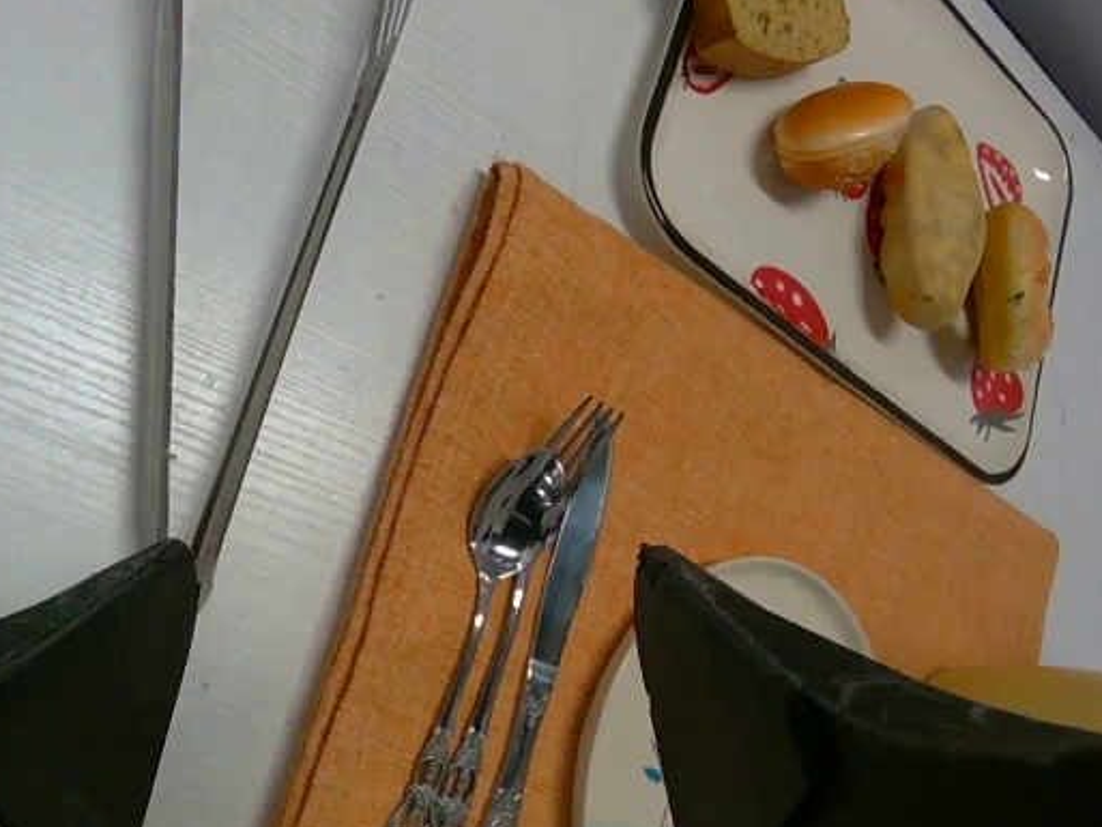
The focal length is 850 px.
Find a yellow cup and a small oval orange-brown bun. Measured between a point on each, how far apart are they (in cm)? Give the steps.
Yellow cup: at (1094, 701), depth ~ 40.5 cm
Small oval orange-brown bun: at (841, 132), depth ~ 40.4 cm
Difference in the image plane ~ 30.2 cm
Depth difference = 40.5 - 40.4 = 0.1 cm
Total distance = sqrt(difference in the image plane**2 + depth difference**2) = sqrt(30.2**2 + 0.1**2) = 30.2 cm
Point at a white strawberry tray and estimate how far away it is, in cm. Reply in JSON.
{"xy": [793, 250], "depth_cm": 44.6}
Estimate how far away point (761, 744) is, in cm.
8.9
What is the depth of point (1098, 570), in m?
0.609
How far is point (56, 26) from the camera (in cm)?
26.9
